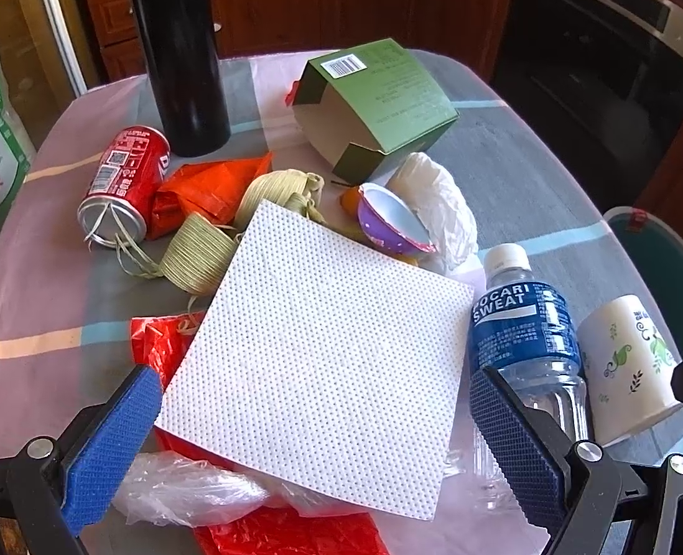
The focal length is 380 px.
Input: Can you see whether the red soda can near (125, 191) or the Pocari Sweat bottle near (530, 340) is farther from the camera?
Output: The red soda can.
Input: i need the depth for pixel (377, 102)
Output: Approximately 10.4 inches.
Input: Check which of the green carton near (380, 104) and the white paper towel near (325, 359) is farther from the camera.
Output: The green carton.
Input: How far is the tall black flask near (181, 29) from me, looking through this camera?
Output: Approximately 9.1 inches.
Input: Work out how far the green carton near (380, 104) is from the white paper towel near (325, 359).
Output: Approximately 7.5 inches.
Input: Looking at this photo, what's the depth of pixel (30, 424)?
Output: Approximately 7.0 inches.
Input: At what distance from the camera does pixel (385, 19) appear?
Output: Approximately 48.3 inches.
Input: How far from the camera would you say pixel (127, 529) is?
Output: Approximately 6.1 inches.
